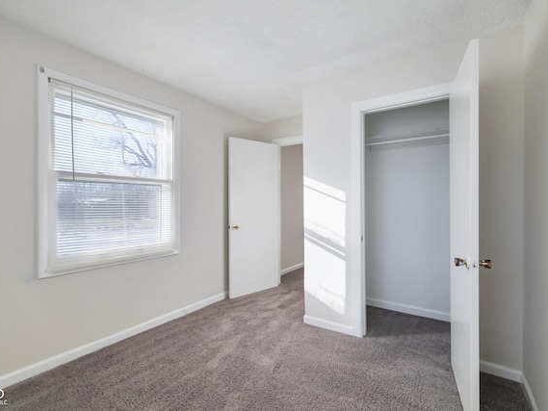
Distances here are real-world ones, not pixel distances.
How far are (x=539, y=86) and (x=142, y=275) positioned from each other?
3.38 m

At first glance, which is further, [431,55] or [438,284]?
[438,284]

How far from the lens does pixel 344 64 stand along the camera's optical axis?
96.5 inches

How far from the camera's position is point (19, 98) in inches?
77.6

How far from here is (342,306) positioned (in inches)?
103

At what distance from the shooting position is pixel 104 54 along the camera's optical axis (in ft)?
7.69

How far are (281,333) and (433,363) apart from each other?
4.17ft

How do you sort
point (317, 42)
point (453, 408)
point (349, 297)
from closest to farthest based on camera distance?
point (453, 408)
point (317, 42)
point (349, 297)

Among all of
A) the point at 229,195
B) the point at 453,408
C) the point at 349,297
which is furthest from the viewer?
the point at 229,195

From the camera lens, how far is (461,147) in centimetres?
164

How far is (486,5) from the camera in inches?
66.5

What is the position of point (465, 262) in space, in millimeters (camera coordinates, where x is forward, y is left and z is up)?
(1515, -1076, -319)

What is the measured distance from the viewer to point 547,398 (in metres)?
1.39

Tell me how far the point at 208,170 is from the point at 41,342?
7.17 ft

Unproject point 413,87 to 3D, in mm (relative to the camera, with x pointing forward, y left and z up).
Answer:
(2274, -1173, 994)

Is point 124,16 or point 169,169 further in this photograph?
point 169,169

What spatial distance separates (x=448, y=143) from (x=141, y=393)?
3.42 metres

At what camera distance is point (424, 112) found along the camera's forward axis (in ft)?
9.52

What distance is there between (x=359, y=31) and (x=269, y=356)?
259cm

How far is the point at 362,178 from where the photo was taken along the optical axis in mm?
2510

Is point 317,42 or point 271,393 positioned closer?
point 271,393

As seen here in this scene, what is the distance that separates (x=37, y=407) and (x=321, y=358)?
1891 mm

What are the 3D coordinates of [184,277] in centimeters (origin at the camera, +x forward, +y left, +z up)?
(314, 102, -82)
